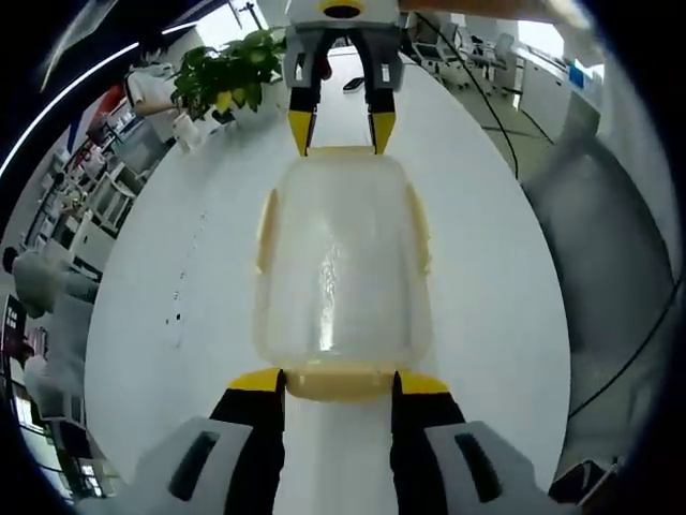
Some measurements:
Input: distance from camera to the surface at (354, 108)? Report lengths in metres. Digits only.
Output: 0.475
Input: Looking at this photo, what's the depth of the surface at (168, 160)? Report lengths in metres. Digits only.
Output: 0.699
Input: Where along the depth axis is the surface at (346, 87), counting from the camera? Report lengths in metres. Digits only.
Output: 0.534
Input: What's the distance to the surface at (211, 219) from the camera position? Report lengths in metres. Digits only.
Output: 0.395
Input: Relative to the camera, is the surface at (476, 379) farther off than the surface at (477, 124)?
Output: no
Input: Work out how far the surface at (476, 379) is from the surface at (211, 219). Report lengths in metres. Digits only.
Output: 0.500
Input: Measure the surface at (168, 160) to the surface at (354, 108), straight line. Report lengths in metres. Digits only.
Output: 0.816
